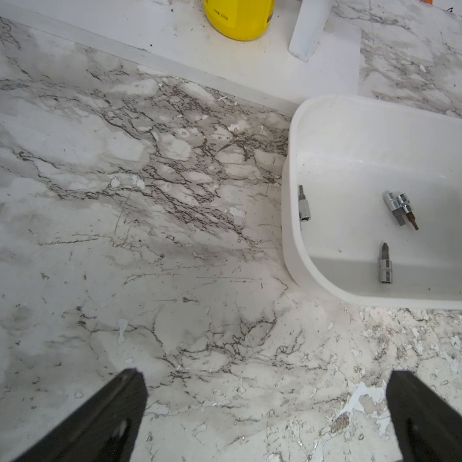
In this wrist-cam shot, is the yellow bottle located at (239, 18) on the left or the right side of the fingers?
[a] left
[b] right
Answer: a
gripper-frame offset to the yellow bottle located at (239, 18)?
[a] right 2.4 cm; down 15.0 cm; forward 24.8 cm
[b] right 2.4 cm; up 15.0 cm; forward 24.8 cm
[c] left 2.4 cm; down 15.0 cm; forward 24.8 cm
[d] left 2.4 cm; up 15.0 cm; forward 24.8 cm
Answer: d
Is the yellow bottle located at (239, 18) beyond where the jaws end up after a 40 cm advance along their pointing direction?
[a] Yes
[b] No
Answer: b
